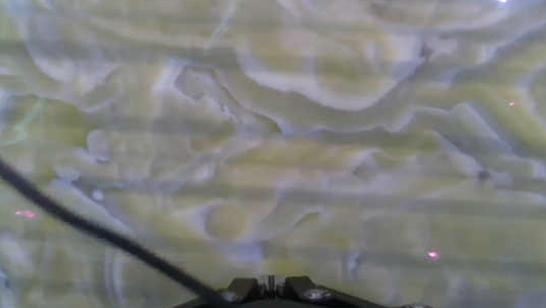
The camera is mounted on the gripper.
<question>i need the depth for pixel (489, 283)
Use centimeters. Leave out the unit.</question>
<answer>30</answer>
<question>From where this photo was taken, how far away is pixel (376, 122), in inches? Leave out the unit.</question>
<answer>10</answer>
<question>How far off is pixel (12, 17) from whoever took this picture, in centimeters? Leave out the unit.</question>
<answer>25</answer>
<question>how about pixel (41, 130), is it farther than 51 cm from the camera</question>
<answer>No.</answer>
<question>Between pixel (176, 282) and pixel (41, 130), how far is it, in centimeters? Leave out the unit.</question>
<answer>13</answer>
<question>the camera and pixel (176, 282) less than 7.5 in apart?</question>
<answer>No.</answer>
